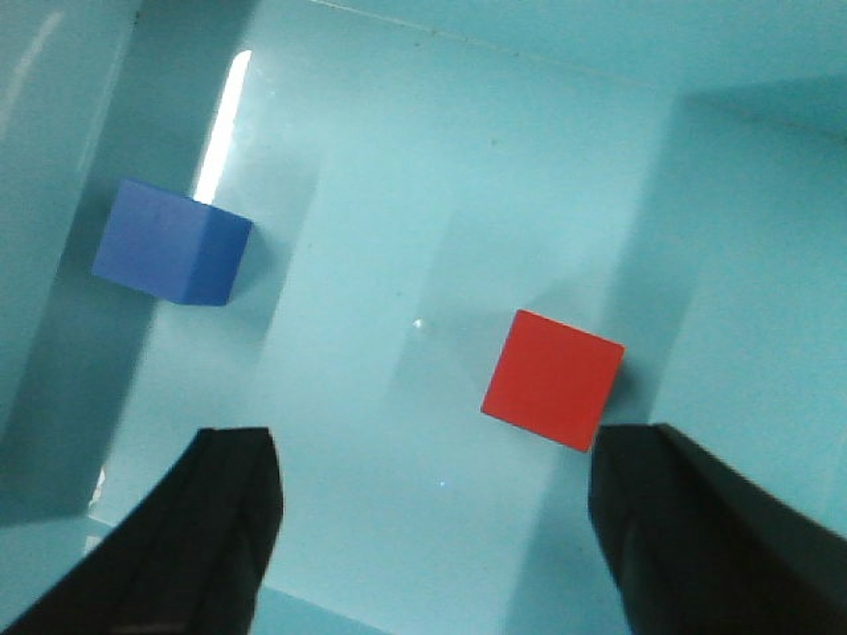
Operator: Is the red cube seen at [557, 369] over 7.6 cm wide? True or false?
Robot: false
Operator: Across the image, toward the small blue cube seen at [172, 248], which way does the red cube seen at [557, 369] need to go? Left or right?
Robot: left
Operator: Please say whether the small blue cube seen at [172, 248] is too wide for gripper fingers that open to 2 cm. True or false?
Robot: true
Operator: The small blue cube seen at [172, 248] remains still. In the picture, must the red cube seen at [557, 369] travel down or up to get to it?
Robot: up
